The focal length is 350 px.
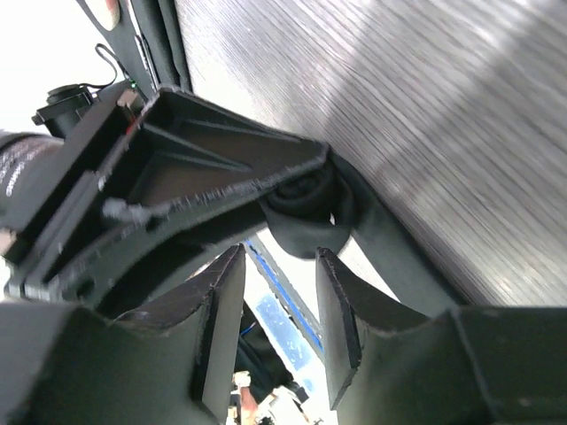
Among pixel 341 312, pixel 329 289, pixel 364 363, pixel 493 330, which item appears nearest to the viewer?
pixel 493 330

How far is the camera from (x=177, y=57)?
0.895 ft

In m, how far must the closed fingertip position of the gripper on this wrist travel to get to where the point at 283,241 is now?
0.017

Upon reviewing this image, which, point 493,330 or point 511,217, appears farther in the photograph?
point 511,217

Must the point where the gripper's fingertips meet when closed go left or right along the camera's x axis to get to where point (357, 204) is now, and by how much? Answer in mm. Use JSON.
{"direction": "right", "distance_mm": 36}

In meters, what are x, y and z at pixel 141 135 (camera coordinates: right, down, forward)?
(-0.061, -0.032, 0.146)

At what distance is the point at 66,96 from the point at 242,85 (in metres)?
0.348

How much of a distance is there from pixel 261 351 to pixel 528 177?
106.5cm

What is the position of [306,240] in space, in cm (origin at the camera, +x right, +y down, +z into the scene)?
(1.0, 1.3, 16.0)

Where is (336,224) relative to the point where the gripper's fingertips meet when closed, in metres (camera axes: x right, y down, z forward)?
(0.026, -0.012, 0.009)

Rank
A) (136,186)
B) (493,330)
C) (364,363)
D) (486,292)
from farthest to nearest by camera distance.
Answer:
(136,186) → (486,292) → (364,363) → (493,330)

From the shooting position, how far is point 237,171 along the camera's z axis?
15.2 centimetres

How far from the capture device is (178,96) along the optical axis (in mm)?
157

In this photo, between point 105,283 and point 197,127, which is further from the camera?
point 197,127

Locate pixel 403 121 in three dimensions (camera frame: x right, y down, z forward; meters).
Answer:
(0.039, -0.030, 0.114)

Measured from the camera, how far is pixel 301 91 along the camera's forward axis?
0.158 m

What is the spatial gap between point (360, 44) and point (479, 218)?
0.068 m

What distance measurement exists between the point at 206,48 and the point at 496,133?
196mm

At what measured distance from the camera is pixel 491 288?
0.392 ft

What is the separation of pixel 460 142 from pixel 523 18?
3.5 cm

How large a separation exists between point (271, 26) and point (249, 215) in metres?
0.087

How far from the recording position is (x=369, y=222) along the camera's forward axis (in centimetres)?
16.0

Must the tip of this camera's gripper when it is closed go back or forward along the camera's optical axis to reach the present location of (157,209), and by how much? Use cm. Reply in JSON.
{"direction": "back", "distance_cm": 1.8}

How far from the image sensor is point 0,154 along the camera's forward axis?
0.148m

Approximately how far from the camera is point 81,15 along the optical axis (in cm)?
64.1

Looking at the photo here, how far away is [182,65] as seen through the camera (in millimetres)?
279

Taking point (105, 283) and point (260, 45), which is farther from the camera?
point (260, 45)
